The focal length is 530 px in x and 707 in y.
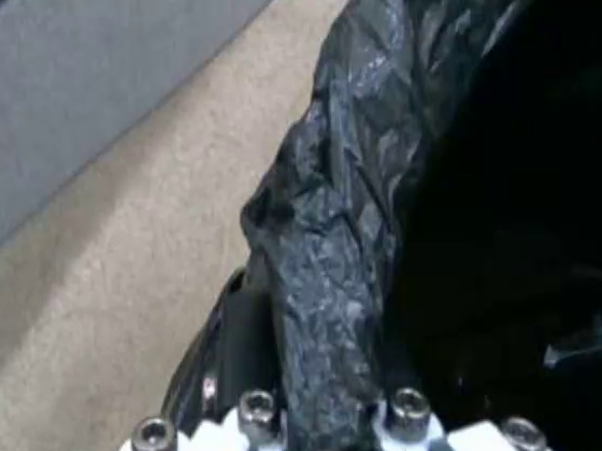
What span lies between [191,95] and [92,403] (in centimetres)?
30.4

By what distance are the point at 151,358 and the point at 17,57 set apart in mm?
221

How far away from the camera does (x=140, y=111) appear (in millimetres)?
581

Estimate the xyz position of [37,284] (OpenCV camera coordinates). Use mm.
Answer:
(-253, 42, 477)

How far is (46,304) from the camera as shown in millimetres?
468

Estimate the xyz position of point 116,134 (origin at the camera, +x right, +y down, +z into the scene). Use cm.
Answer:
(-20.2, -7.5, 56.2)

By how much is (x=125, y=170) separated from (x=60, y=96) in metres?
0.098

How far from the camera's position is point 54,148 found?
1.618ft

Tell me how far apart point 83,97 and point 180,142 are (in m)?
0.116

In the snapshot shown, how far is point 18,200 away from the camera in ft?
1.582

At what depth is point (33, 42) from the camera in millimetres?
427

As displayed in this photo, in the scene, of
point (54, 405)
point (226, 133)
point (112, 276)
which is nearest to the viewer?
point (54, 405)

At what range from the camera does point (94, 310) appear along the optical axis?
0.471 metres

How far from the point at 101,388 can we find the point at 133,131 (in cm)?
23.5

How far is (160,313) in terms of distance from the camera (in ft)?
1.568

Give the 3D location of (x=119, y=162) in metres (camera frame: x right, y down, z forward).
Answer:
(-0.197, -0.051, 0.557)

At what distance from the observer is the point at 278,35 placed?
690 millimetres

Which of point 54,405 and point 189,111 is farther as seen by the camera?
point 189,111

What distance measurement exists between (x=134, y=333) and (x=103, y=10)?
0.742 ft

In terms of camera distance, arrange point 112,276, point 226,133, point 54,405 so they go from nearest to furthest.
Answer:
point 54,405, point 112,276, point 226,133

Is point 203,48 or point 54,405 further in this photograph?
point 203,48

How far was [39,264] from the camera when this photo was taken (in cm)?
48.7

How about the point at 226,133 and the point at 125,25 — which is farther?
the point at 226,133
